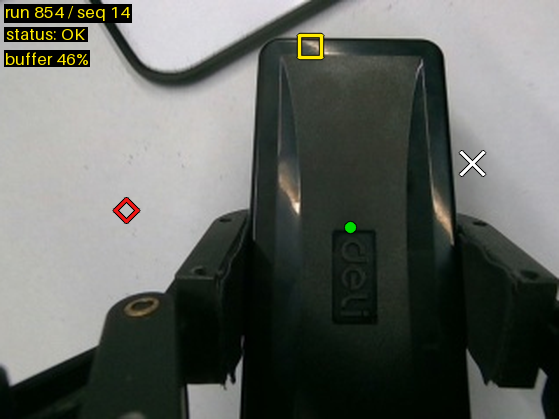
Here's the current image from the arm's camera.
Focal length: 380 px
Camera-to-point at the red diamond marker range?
Around 13.3 cm
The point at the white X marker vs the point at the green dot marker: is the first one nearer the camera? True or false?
False
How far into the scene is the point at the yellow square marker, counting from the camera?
Around 8.8 cm
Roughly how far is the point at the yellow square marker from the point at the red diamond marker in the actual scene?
Around 8.4 cm
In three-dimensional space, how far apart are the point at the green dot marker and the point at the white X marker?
Around 6.9 cm
